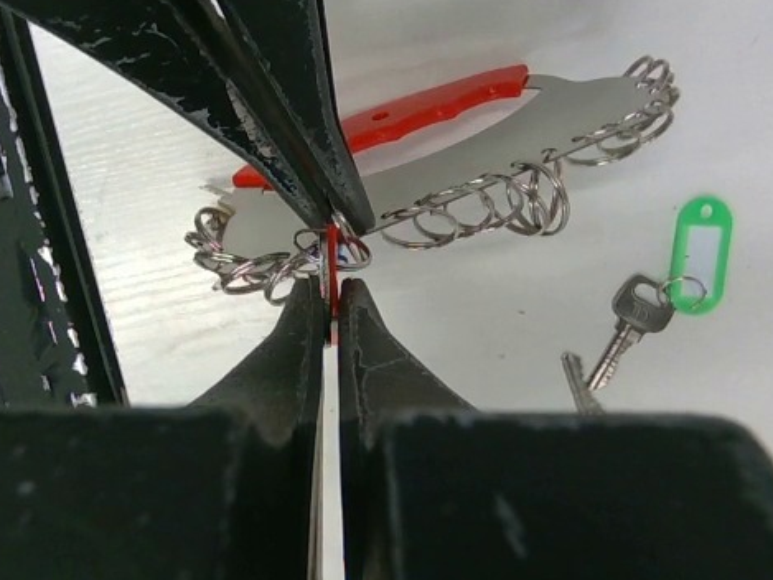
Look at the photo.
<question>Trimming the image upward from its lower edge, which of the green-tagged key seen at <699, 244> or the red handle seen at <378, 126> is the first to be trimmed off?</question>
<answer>the green-tagged key</answer>
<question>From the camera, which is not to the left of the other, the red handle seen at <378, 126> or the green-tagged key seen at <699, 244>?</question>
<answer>the green-tagged key</answer>
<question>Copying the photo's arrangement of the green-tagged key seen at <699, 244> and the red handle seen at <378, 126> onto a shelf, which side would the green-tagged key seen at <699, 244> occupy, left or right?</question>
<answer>right</answer>
